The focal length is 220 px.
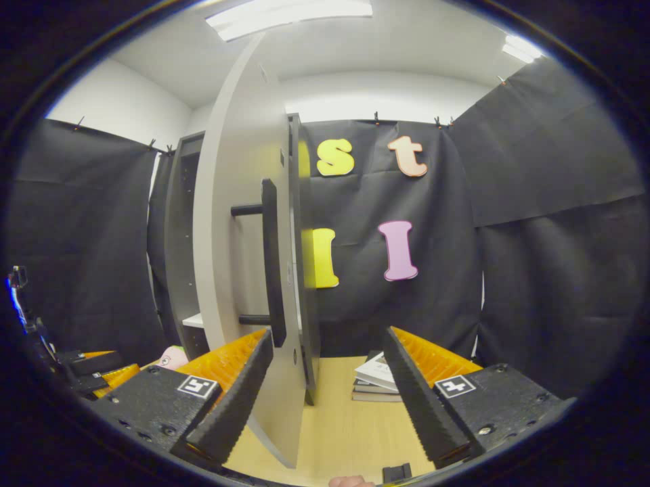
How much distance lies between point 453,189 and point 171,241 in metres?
1.051

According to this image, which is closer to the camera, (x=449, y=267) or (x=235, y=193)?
(x=235, y=193)

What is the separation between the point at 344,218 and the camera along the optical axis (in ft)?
2.862

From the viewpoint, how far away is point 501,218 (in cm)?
62.4

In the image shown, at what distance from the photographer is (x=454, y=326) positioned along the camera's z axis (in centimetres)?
76.1

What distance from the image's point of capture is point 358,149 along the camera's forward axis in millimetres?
902

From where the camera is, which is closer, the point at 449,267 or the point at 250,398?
the point at 250,398

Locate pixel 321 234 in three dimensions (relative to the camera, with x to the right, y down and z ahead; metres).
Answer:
(-0.012, -0.042, 0.866)

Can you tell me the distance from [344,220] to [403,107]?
83.6 centimetres

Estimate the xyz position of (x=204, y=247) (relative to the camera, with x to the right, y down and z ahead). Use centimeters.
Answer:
(-7.2, 0.3, 11.4)

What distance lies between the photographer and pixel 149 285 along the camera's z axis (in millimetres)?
843

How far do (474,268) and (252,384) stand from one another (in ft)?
3.165

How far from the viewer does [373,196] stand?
866mm

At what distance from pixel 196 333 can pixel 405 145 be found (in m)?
1.148

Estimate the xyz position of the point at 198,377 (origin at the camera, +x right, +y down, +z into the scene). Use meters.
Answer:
(-0.059, 0.069, 0.068)

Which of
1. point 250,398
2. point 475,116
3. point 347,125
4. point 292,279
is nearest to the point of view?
point 250,398

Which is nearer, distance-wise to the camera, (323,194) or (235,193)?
(235,193)

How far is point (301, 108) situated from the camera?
39.77 inches

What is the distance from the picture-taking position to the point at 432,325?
2.548 ft

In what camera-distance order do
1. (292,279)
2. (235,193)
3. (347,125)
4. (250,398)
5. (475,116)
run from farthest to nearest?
(347,125), (475,116), (292,279), (235,193), (250,398)

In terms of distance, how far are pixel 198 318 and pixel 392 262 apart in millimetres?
705

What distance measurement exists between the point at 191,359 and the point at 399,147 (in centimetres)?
119.0

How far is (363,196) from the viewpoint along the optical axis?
87.5 centimetres
